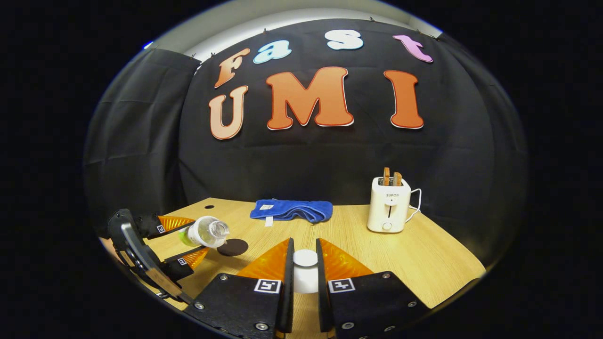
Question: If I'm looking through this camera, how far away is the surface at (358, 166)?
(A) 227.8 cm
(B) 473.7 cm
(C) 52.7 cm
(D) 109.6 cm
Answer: C

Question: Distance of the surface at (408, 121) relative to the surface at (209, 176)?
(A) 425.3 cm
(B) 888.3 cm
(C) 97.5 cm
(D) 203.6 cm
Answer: C

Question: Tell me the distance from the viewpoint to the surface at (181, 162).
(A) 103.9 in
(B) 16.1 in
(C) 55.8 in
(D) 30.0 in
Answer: D

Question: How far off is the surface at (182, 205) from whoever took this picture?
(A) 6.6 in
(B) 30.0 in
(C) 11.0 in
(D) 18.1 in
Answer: B

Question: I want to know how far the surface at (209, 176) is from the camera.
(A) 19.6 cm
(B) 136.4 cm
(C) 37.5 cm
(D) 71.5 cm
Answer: D

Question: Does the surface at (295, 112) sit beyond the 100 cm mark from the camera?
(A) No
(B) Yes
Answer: A

